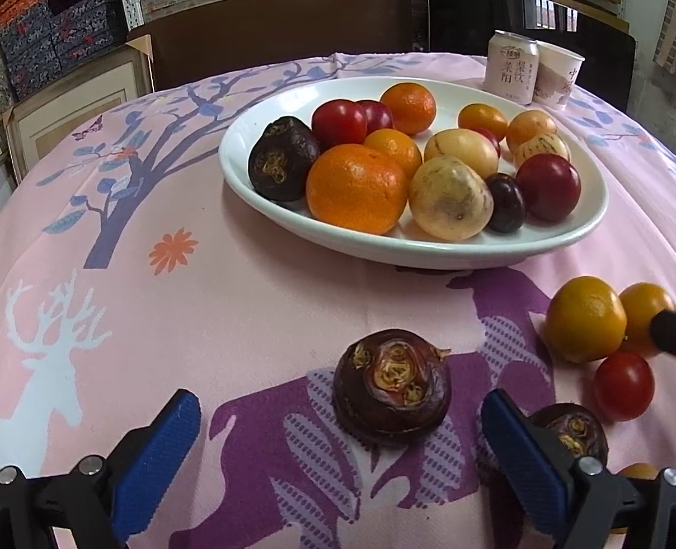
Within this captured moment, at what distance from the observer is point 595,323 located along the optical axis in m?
0.106

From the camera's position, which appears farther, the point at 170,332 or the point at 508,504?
the point at 170,332

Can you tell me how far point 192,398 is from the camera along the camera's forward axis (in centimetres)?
10.7

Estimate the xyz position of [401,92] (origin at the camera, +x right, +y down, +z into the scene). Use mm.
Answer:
(47, -139, 232)

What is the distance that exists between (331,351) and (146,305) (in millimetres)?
100

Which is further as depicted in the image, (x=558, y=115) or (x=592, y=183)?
(x=558, y=115)

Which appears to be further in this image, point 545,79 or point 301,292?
point 545,79

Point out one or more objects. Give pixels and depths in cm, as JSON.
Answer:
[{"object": "small red tomato", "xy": [623, 385], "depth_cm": 9.4}, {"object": "bench", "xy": [280, 29], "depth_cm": 85.4}, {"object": "smaller dark purple fruit", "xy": [574, 432], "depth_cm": 8.3}, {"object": "white bowl", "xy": [588, 223], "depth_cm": 13.2}, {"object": "large dark purple fruit", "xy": [391, 385], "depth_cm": 10.5}]

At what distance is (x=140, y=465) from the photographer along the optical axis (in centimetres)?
6.7

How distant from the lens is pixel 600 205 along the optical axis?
14.5 cm

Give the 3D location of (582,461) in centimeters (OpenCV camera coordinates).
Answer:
(6.1, 4.5, 6.0)

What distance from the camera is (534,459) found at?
0.227ft

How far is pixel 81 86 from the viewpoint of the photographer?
76.0cm

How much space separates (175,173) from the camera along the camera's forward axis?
24.5 cm

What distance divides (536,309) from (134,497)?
6.83 inches

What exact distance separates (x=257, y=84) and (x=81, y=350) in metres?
0.377

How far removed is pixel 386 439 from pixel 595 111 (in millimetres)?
508

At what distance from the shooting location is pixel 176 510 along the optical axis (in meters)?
0.093
